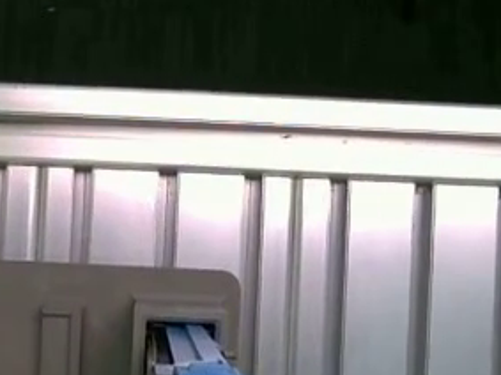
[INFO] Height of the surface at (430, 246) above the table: 0.0 inches.
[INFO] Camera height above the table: 12.8 inches.
